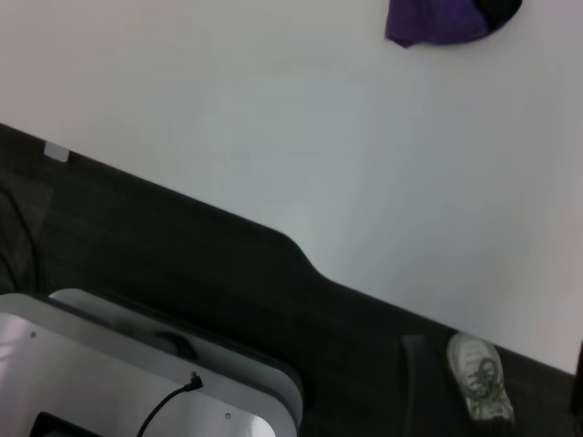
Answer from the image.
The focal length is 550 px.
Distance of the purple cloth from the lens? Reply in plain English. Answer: Looking through the camera, the purple cloth is about 49.9cm away.
